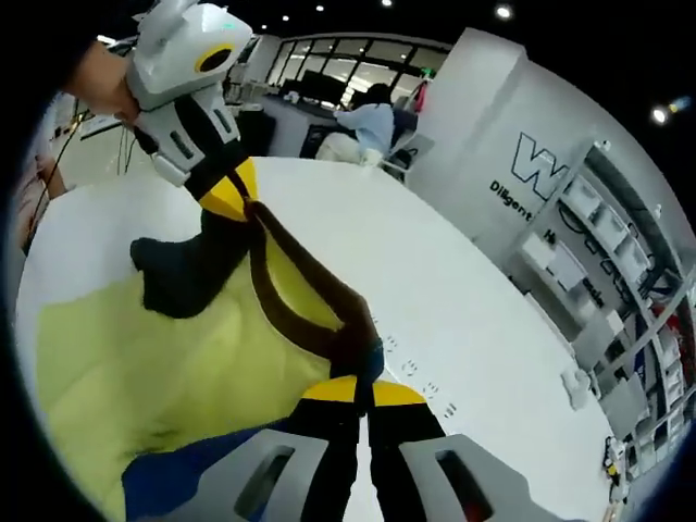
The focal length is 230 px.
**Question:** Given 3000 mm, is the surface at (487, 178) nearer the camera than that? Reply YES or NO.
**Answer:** YES

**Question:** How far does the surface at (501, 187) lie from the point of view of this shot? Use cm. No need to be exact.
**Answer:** 189 cm

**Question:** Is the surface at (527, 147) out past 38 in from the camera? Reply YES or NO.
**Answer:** YES

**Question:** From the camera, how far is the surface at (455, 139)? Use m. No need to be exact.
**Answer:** 1.87 m

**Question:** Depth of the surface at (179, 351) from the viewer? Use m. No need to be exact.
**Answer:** 0.15 m

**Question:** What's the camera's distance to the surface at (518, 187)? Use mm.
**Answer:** 1773 mm

